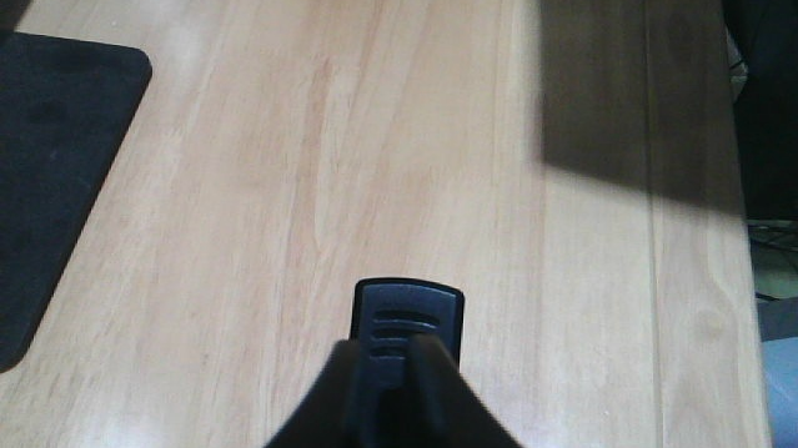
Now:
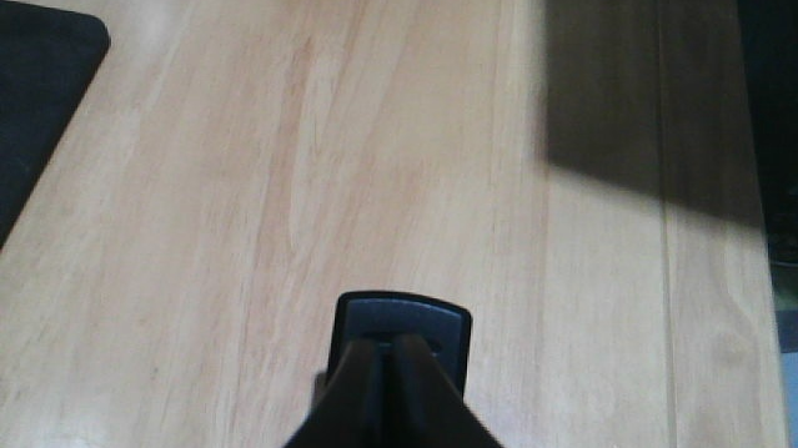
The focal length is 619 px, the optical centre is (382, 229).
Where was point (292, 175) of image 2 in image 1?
[316, 183]
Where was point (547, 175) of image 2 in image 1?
[544, 174]
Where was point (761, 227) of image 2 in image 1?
[741, 215]
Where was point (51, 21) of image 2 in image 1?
[101, 55]
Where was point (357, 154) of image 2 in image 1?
[373, 162]
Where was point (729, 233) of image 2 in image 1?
[711, 221]
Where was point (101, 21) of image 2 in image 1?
[144, 53]
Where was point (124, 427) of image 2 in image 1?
[182, 404]
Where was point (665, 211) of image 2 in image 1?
[651, 203]
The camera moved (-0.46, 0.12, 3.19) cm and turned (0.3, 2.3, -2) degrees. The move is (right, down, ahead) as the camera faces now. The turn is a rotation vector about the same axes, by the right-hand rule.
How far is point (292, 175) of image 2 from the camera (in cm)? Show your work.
Same point in image 1: (316, 183)
Lens distortion: small
Without the rotation = (316, 183) rotated by (-0.3, -2.3, 2) degrees = (292, 183)
Parallax in y = 183 - 175 = 8 px, too small to triangulate
Depth ≈ 25.2 cm
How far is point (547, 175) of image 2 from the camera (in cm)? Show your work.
Same point in image 1: (544, 174)
Lens distortion: small
Without the rotation = (544, 174) rotated by (-0.3, -2.3, 2) degrees = (519, 183)
Parallax in x = 519 - 547 = -28 px
Pixels from centre = 519 - 382 = 137 px
Depth = (focal length * move right - pixels from centre * move ahead) / parallax = (619 * (-0.46) - 137 * 3.19) / (-28) = (-284.74 - 437.03) / (-28) = -721.77 / (-28) = 25.8 cm
